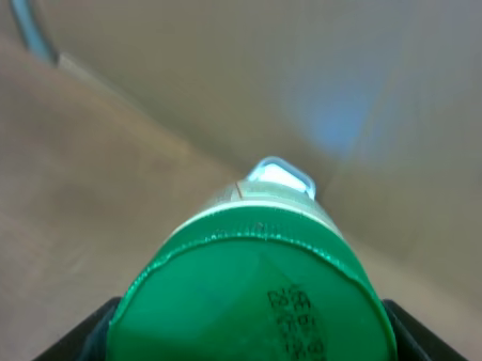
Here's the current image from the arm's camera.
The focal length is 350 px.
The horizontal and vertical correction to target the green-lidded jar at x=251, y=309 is 2 millimetres to the left and 20 millimetres up.
